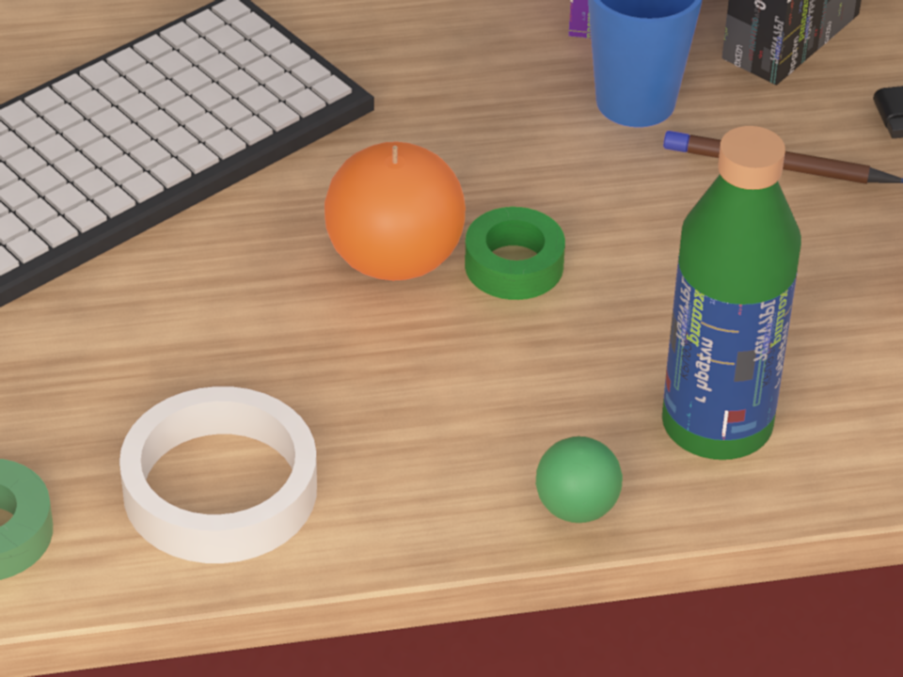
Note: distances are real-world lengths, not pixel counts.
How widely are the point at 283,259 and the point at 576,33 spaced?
0.845 feet

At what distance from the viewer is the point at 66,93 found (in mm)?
1507

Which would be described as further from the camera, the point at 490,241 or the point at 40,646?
the point at 490,241

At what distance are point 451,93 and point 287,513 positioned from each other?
0.35 m

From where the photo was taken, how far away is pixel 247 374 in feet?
4.51

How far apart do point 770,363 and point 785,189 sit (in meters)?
0.21

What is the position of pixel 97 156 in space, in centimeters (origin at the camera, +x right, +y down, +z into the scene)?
(-19.7, -10.1, 146.9)

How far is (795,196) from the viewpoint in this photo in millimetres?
1480

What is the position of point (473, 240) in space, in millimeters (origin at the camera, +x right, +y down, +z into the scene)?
(12, -53, 1422)

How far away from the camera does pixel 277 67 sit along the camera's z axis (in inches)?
60.12

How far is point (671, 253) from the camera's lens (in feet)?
4.74

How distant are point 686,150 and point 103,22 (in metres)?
0.36

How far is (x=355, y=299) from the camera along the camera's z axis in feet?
4.64

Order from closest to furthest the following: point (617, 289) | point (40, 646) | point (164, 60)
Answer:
point (40, 646), point (617, 289), point (164, 60)

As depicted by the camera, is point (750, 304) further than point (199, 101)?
No

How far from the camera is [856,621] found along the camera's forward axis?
86.85 inches

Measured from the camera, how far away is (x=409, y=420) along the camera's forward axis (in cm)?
135.3
